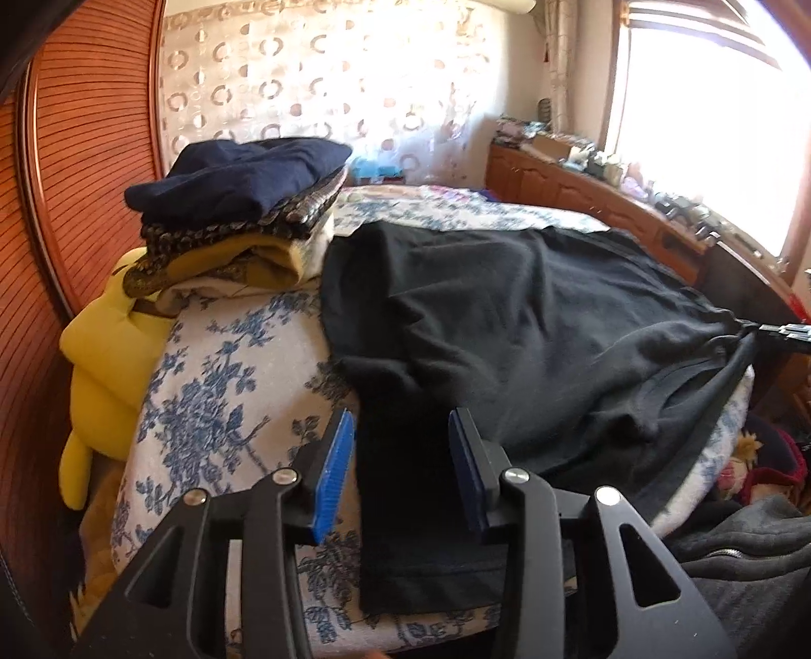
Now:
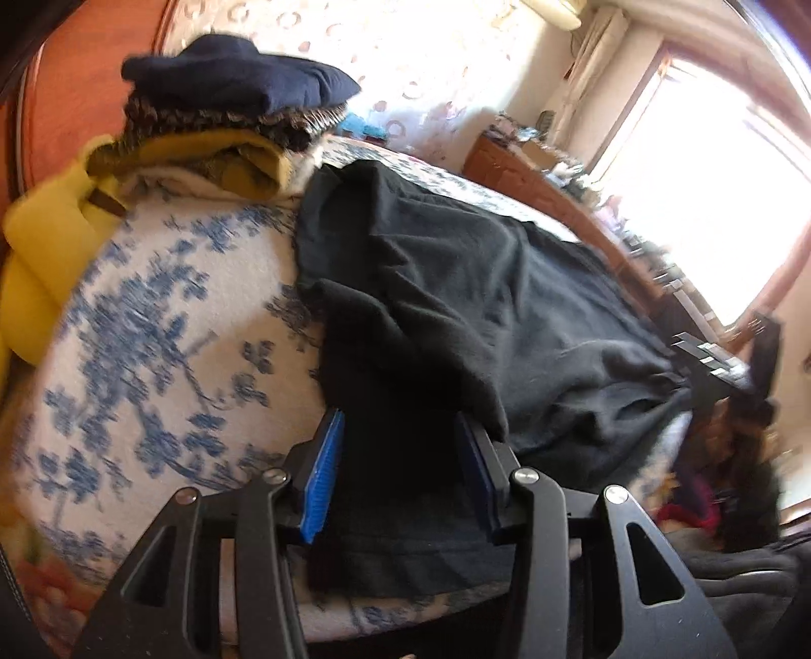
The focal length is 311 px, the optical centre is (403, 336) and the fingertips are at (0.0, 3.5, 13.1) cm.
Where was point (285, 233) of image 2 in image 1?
[313, 314]
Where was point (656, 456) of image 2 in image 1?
[720, 432]
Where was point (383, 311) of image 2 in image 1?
[402, 373]
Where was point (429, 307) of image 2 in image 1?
[441, 359]
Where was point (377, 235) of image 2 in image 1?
[393, 296]
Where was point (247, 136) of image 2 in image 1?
[253, 240]
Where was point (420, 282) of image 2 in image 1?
[437, 332]
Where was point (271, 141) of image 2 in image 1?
[275, 237]
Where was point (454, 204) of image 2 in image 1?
[467, 235]
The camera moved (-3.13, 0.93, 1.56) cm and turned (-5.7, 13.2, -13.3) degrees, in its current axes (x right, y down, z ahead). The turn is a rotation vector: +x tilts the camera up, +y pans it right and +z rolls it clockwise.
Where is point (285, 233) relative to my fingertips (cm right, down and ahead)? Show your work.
Match in image 1: (313, 314)
Lens distortion: too large to triangulate
Estimated depth ≈ 19.1 cm
Right of the camera ≈ -8.0 cm
Down from the camera ≈ -6.9 cm
Offset = (right, down, depth) - fingertips = (-8.0, -6.9, 19.1) - (0.0, 3.5, 13.1) = (-8.0, -10.4, 6.0) cm
Would the fingertips close on that exact spot? no
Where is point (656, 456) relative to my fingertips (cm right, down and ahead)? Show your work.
Match in image 1: (720, 432)
Lens distortion: too large to triangulate
Estimated depth ≈ 20.1 cm
Right of the camera ≈ 23.5 cm
Down from the camera ≈ 11.2 cm
Offset = (right, down, depth) - fingertips = (23.5, 11.2, 20.1) - (0.0, 3.5, 13.1) = (23.5, 7.7, 7.0) cm
Would the fingertips close on that exact spot? no
